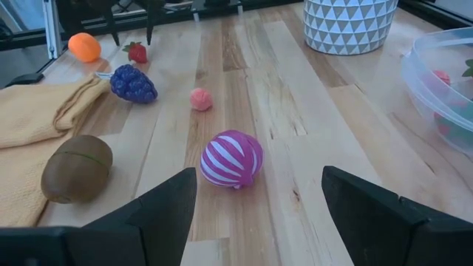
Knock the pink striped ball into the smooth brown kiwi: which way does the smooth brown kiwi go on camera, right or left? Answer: left
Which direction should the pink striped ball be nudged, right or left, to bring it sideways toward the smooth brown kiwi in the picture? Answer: left
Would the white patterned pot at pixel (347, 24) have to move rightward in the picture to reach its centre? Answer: no
